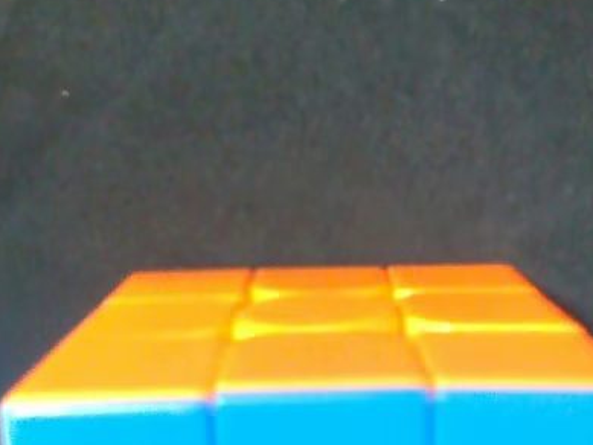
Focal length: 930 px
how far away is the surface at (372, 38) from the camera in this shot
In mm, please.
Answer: It's about 144 mm away.
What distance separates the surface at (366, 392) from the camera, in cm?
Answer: It's about 8 cm away.
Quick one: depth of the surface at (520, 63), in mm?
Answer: 142 mm.
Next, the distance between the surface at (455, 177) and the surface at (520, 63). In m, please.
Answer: roughly 0.02 m
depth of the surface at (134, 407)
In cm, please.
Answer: Looks like 8 cm.
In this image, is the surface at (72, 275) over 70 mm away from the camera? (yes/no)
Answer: Yes
